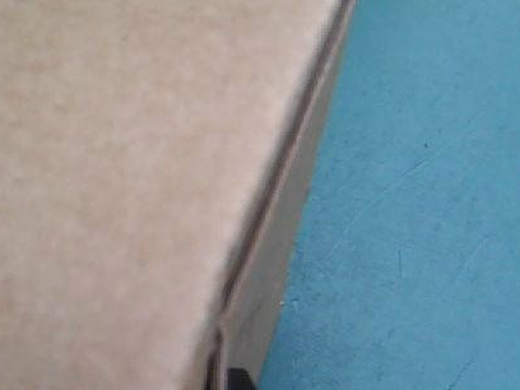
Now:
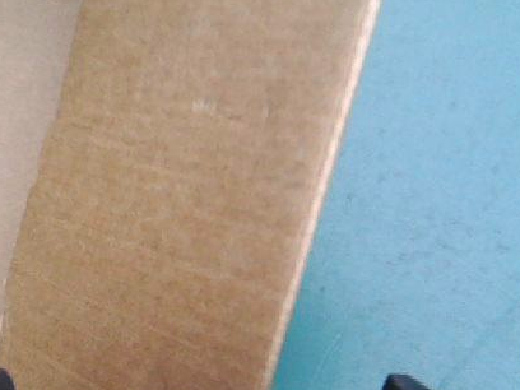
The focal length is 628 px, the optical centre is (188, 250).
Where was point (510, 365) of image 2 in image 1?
out of view
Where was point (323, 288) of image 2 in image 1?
[477, 194]
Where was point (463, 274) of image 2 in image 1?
out of view
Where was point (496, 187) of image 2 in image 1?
out of view
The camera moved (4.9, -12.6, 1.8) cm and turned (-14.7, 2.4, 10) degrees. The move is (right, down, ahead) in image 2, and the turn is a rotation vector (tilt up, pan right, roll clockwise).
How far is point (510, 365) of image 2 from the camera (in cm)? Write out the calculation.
In image 1: out of view, so can't triangulate
Depth by eye ≈ 23.3 cm
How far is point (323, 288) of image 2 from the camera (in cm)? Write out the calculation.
In image 1: (477, 194)
Lens distortion: small
Without the rotation = (477, 194) rotated by (14.7, -2.4, -10) degrees = (435, -24)
Shift in y = -24 - 288 = -312 px
Pixels from centre = -24 - 250 = -274 px
Depth = (focal length * move down - pixels from centre * move ahead) / shift = (628 * (-12.6) - (-274) * 1.8) / (-312) = (-7912.8 - (-493.2)) / (-312) = -7419.6 / (-312) = 23.8 cm
